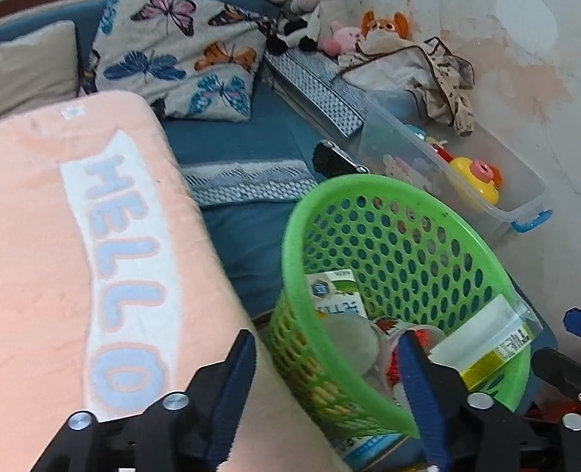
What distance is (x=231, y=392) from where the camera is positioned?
8.4cm

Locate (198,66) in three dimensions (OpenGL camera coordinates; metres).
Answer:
(-0.298, 0.528, -0.936)

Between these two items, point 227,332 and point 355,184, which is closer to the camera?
point 227,332

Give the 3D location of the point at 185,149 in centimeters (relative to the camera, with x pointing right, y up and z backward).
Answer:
(-28.3, 23.3, -85.6)

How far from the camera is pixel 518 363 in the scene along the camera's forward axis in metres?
0.232

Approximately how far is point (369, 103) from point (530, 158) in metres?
0.430

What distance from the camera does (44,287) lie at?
0.216 m

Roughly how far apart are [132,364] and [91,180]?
0.201 metres

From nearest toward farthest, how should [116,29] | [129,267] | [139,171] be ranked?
1. [129,267]
2. [139,171]
3. [116,29]

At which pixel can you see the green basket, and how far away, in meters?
(434,214), 0.370 meters

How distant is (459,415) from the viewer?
67 mm

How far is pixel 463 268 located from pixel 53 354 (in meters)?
0.418

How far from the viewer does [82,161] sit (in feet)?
1.043

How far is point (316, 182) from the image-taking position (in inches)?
32.63

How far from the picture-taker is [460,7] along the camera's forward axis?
0.685 meters

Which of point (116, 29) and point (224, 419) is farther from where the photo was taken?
point (116, 29)

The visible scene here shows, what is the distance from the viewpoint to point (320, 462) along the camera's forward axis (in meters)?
0.179

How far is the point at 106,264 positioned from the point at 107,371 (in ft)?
0.293
